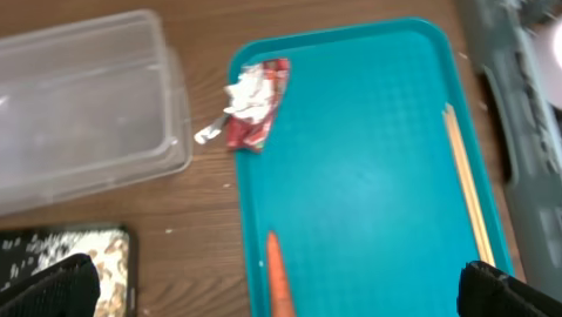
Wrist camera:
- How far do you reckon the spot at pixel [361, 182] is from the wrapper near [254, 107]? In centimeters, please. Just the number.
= 16.8
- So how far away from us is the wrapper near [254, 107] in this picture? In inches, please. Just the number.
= 19.3
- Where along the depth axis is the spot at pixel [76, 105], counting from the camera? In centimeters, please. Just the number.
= 53.5
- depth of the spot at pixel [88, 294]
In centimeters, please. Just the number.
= 9.4
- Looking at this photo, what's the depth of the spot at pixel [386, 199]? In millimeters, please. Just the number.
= 477
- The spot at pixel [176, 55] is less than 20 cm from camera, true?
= no
